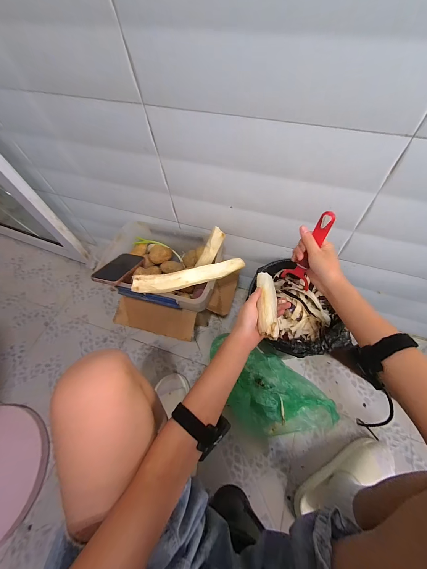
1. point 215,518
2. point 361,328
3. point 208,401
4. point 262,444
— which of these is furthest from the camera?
point 262,444

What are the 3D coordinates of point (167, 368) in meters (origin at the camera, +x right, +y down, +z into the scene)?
(-0.149, 0.277, 0.793)

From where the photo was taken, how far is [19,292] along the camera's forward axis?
1008mm

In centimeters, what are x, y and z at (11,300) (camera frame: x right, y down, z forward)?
(-81.8, 5.8, 99.6)

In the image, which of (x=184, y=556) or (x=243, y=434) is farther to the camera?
(x=243, y=434)

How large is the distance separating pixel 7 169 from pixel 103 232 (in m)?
0.432

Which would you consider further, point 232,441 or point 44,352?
point 44,352

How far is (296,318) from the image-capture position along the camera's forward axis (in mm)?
580

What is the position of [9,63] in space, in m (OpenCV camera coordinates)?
(-0.489, -0.536, 0.561)

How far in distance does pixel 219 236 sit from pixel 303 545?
22.36 inches

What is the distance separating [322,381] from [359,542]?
444 mm

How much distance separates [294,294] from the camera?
619 mm

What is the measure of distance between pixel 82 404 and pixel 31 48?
2.727ft

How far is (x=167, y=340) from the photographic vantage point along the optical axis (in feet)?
2.751

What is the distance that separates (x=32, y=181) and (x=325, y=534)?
110.2 centimetres

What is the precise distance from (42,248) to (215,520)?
50.07 inches

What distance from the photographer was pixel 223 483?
0.633 meters

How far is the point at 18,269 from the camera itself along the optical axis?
1.084 metres

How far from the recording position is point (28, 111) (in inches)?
24.43

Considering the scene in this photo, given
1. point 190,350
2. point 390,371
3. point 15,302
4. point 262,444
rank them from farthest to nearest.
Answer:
point 15,302 → point 190,350 → point 262,444 → point 390,371

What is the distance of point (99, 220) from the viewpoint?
1023 mm

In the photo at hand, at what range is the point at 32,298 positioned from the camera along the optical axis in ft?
3.248

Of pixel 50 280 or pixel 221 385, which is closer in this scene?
pixel 221 385
